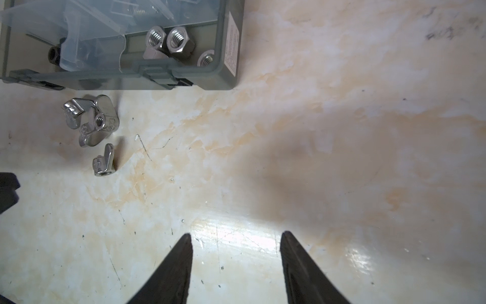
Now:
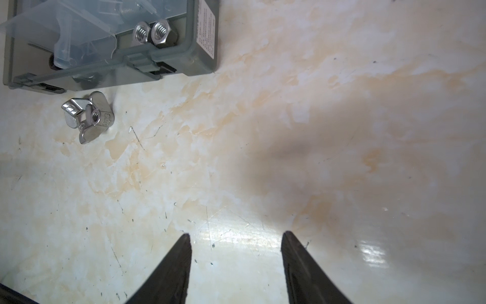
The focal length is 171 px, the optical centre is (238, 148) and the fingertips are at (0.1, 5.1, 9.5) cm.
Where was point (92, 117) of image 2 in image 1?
[96, 121]
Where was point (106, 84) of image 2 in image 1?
[111, 87]
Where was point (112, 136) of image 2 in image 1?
[115, 141]
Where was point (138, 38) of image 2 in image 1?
[152, 43]
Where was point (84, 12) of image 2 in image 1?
[95, 10]
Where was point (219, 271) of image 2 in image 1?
[227, 295]
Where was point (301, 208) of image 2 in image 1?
[318, 239]
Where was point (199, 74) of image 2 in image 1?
[216, 89]
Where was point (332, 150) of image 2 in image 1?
[355, 184]
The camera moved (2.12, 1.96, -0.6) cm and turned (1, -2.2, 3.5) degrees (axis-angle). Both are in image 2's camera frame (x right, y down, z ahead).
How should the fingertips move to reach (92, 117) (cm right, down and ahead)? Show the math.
In image 1: (96, 121)
Lens distortion: small
With the camera's turn undone = (96, 121) rotated by (-1, 2.2, -3.5) degrees = (106, 133)
Parallax in y = 133 − 117 = 16 px
Pixels from centre = 133 − 148 = -15 px
Depth = (focal length × move down − pixels from centre × move ahead) ÷ parallax = (171 × 1.96 − (-15) × (-0.6)) ÷ 16 = (335.16 − 9) ÷ 16 = 326.16 ÷ 16 = 20.4 cm
Right of the camera ≈ -17.4 cm
Down from the camera ≈ -3.5 cm
Offset = (right, down, depth) − fingertips = (-17.4, -3.5, 20.4) − (0.1, 5.1, 9.5) = (-17.5, -8.6, 10.9) cm
Is that point where the fingertips would close? no
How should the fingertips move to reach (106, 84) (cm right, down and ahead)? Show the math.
In image 1: (111, 87)
Lens distortion: small
With the camera's turn undone = (111, 87) rotated by (-1, 2.2, -3.5) degrees = (118, 99)
Parallax in y = 99 − 84 = 15 px
Pixels from centre = 99 − 148 = -49 px
Depth = (focal length × move down − pixels from centre × move ahead) ÷ parallax = (171 × 1.96 − (-49) × (-0.6)) ÷ 15 = (335.16 − 29.4) ÷ 15 = 305.76 ÷ 15 = 20.4 cm
Right of the camera ≈ -15.8 cm
Down from the camera ≈ -7.0 cm
Offset = (right, down, depth) − fingertips = (-15.8, -7.0, 20.4) − (0.1, 5.1, 9.5) = (-15.9, -12.1, 10.9) cm
Is that point where the fingertips would close? no
